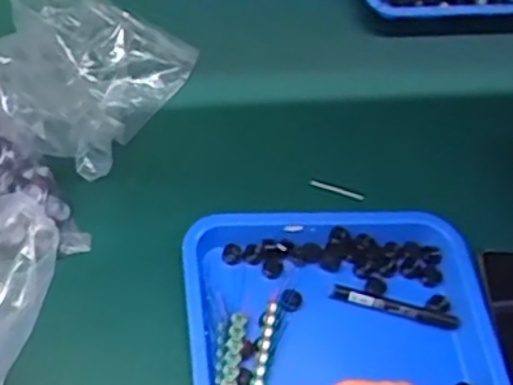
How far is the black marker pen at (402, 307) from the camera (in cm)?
76.5
